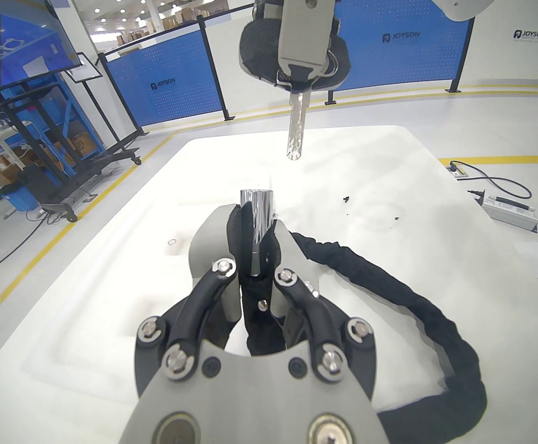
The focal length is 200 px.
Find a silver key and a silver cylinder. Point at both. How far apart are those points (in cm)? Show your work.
Silver key: pixel (299, 101), depth ~ 9.5 cm
Silver cylinder: pixel (260, 199), depth ~ 10.4 cm
Difference across the image ~ 5.0 cm
Depth difference = 10.4 - 9.5 = 0.9 cm
Distance = sqrt(difference across the image**2 + depth difference**2) = sqrt(5.0**2 + 0.9**2) = 5.1 cm
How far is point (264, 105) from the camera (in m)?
2.795
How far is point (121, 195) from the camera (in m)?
1.827
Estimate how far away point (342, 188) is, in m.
0.335
